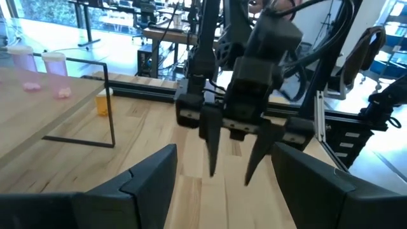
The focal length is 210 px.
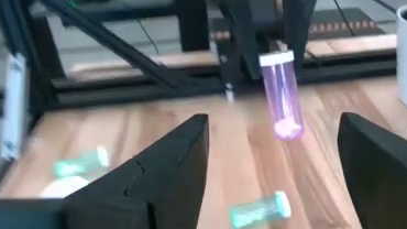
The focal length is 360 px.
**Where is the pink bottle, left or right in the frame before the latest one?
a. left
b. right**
a.

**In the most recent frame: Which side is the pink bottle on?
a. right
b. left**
a.

